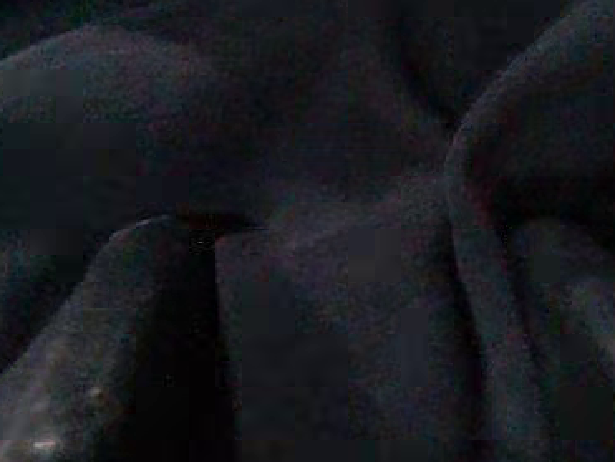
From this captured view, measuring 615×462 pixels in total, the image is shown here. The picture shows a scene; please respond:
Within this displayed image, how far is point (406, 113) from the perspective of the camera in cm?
10.1

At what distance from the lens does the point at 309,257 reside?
92mm

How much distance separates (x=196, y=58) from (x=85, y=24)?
0.02m

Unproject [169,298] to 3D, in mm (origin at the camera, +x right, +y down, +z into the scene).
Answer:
(-15, 7, 73)

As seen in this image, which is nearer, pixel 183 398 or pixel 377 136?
pixel 183 398

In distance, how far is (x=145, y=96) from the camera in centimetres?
9.3

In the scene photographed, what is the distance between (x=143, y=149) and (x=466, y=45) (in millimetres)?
52

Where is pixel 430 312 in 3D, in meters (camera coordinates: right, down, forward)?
(0.016, 0.010, 0.086)

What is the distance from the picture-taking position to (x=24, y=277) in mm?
88

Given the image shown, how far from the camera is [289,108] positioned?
0.10 meters

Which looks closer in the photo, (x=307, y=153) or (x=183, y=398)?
(x=183, y=398)

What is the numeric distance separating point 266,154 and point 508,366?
4.4cm

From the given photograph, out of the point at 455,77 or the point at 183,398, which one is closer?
the point at 183,398

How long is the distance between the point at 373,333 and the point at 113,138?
44 millimetres

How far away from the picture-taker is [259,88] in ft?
0.32

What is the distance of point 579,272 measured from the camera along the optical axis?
0.263 feet

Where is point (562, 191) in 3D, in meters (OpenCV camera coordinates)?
(0.036, -0.006, 0.096)

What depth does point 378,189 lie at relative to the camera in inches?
3.90

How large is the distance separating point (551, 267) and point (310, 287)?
3.0 centimetres

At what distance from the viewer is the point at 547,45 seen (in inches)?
3.52

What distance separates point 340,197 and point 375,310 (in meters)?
0.02
